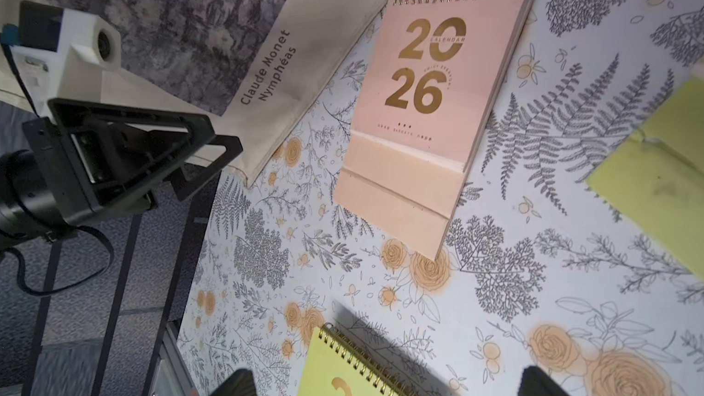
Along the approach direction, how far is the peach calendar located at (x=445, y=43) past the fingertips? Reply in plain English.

Approx. 24.7 cm.

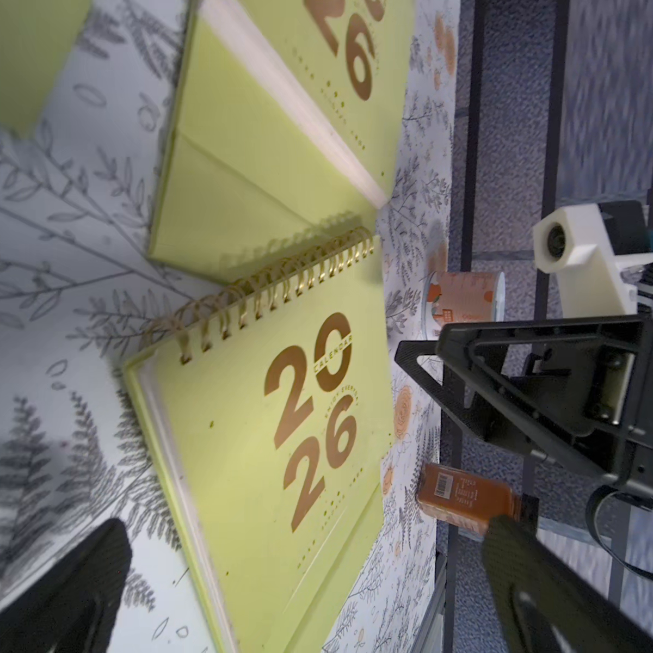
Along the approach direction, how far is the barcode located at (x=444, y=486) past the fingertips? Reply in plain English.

Approx. 19.8 cm.

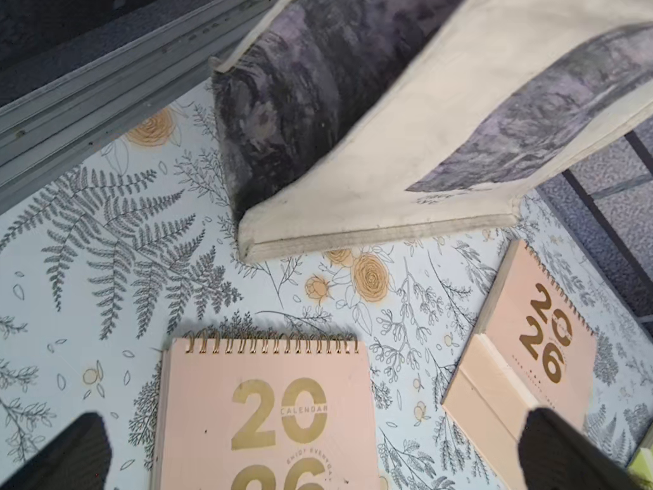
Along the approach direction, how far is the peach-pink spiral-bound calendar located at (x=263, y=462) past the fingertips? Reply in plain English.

Approx. 10.2 cm.

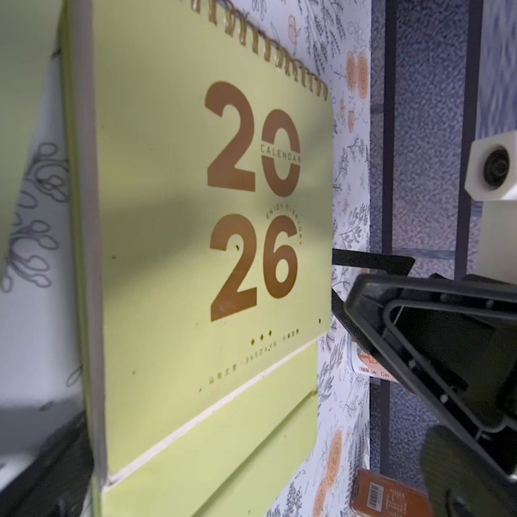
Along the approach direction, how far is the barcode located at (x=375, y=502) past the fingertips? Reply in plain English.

Approx. 15.2 cm.

